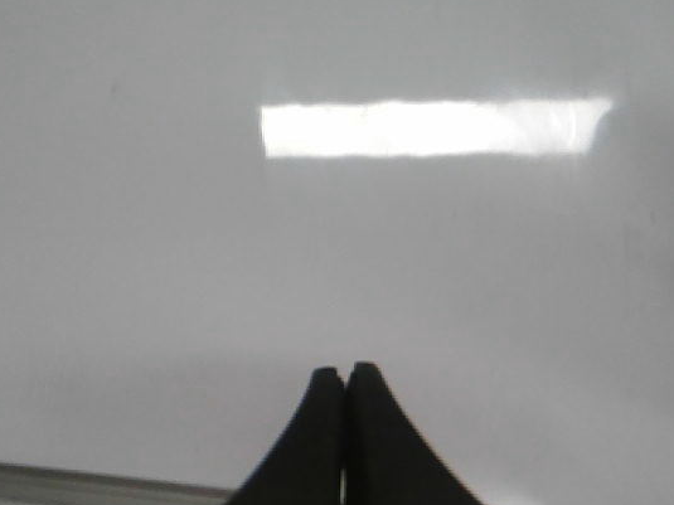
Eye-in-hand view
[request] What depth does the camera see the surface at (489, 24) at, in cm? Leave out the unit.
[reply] 27.4
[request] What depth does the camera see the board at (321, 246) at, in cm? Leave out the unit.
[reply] 24.2
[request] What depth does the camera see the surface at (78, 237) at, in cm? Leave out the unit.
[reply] 24.7
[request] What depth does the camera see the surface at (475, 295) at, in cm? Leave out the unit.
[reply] 23.4
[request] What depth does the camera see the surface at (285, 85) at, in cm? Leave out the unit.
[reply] 26.7
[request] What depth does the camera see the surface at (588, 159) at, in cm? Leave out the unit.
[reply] 25.0
